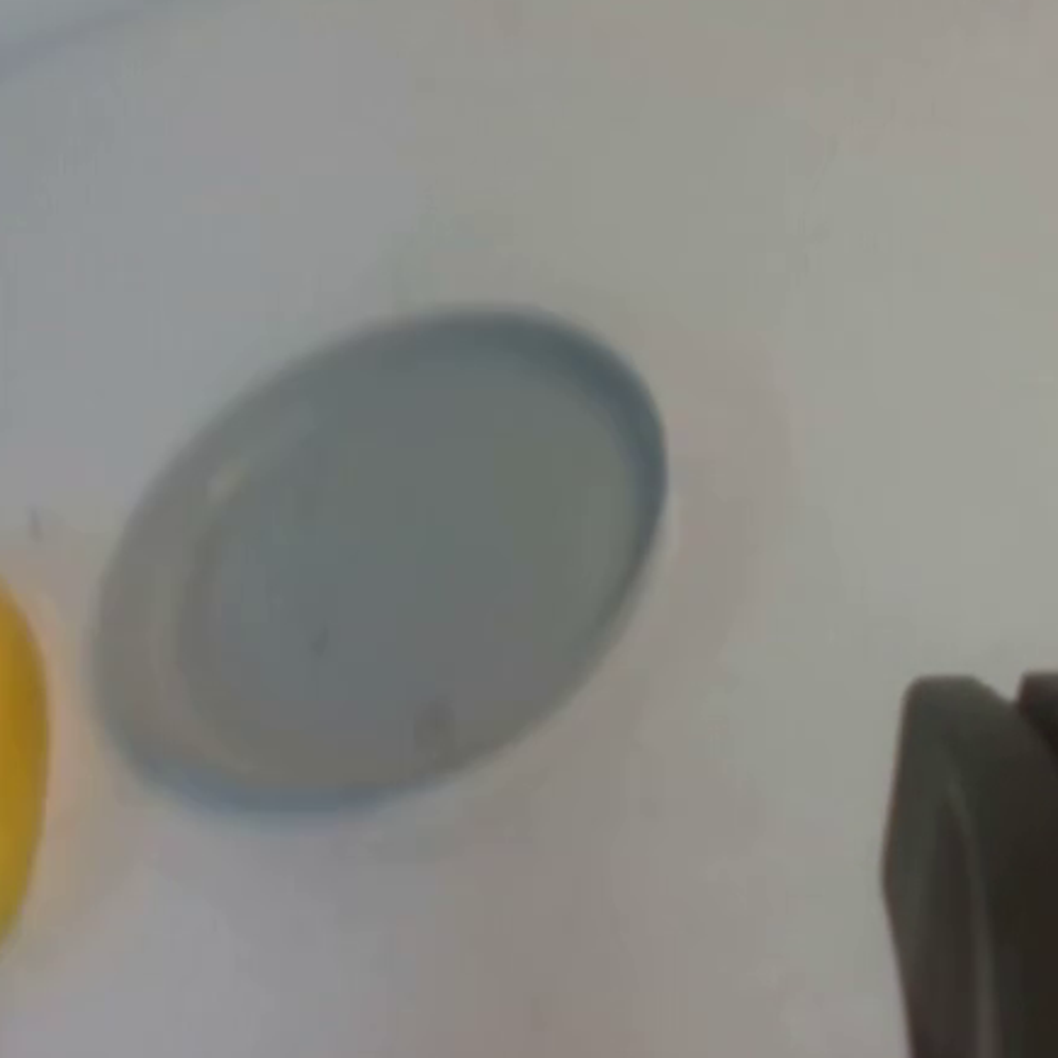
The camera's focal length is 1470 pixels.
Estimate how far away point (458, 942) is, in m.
0.371
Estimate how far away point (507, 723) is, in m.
0.406
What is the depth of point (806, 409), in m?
0.443
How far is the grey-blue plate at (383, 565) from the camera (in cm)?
47.4
